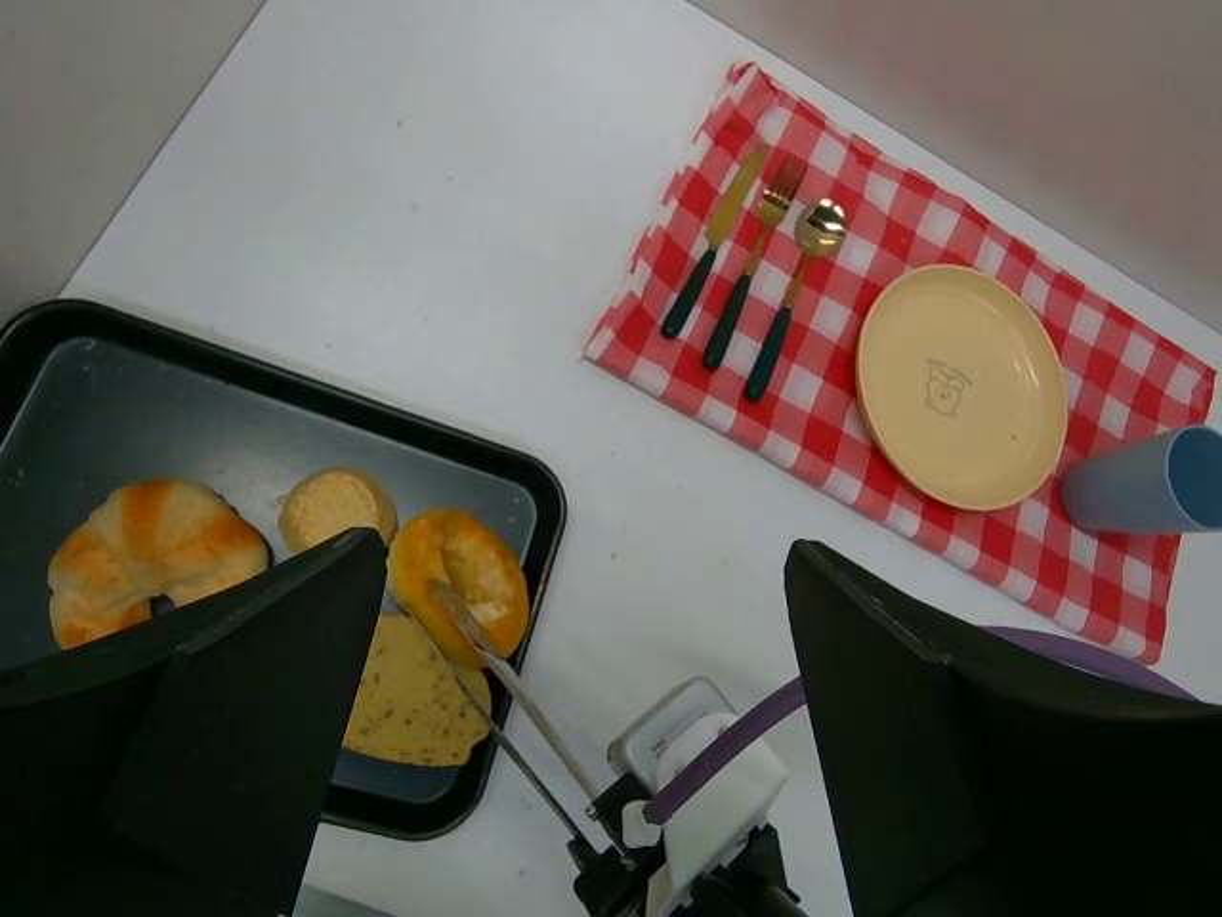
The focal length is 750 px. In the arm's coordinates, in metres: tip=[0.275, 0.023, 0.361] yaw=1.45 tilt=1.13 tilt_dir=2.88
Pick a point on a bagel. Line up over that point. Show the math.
Bagel: pixel (447, 545)
Where the gripper would land: (451, 603)
Error right in the image ≈ -0.003 m
Error up in the image ≈ 0.035 m
Image right, in the arm's axes = (cos(yaw), sin(yaw)) = (cos(1.45), sin(1.45)) = (0.121, 0.993)
Image up, in the arm's axes = (-sin(yaw), cos(yaw)) = (-0.993, 0.121)
Move = error right × image right + error up × image up = -0.003 × (0.121, 0.993) + 0.035 × (-0.993, 0.121) = (-0.035, 0.001) m
Target = tip + move = (0.275, 0.023) + (-0.035, 0.001) = (0.240, 0.024) m
Distance to move = √((-0.035)² + 0.001²) = 0.035 m
Already lined up (within 0.02 m)? 0.035 ≥ 0.02, so no
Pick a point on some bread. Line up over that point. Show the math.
Bread: pixel (167, 539)
Where the gripper would land: (451, 603)
Error right in the image ≈ -0.151 m
Error up in the image ≈ 0.031 m
Image right, in the arm's axes = (cos(yaw), sin(yaw)) = (cos(1.45), sin(1.45)) = (0.121, 0.993)
Image up, in the arm's axes = (-sin(yaw), cos(yaw)) = (-0.993, 0.121)
Move = error right × image right + error up × image up = -0.151 × (0.121, 0.993) + 0.031 × (-0.993, 0.121) = (-0.049, -0.146) m
Target = tip + move = (0.275, 0.023) + (-0.049, -0.146) = (0.226, -0.123) m
Distance to move = √((-0.049)² + (-0.146)²) = 0.154 m
Already lined up (within 0.02 m)? 0.154 ≥ 0.02, so no
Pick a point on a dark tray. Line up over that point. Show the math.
Dark tray: pixel (117, 400)
Where the gripper would land: (451, 603)
Error right in the image ≈ -0.200 m
Error up in the image ≈ 0.118 m
Image right, in the arm's axes = (cos(yaw), sin(yaw)) = (cos(1.45), sin(1.45)) = (0.121, 0.993)
Image up, in the arm's axes = (-sin(yaw), cos(yaw)) = (-0.993, 0.121)
Move = error right × image right + error up × image up = -0.200 × (0.121, 0.993) + 0.118 × (-0.993, 0.121) = (-0.141, -0.184) m
Target = tip + move = (0.275, 0.023) + (-0.141, -0.184) = (0.134, -0.161) m
Distance to move = √((-0.141)² + (-0.184)²) = 0.232 m
Already lined up (within 0.02 m)? 0.232 ≥ 0.02, so no
